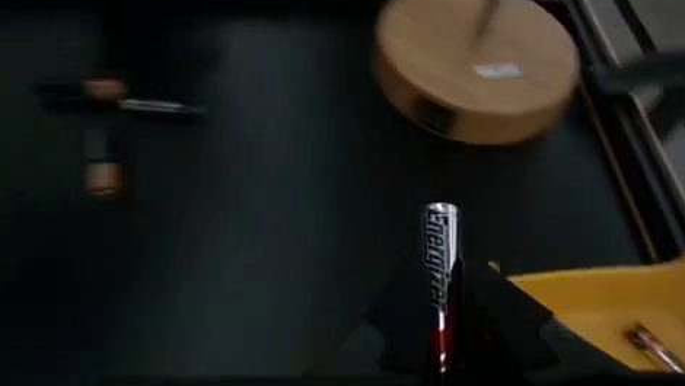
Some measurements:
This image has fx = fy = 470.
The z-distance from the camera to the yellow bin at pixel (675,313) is 9 inches.
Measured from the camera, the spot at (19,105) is 13 inches away.
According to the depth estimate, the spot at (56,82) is 13 inches from the camera.
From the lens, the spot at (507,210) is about 11 inches away.
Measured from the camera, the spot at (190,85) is 13 inches away.
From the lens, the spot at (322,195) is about 11 inches away.
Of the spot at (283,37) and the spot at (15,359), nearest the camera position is the spot at (15,359).
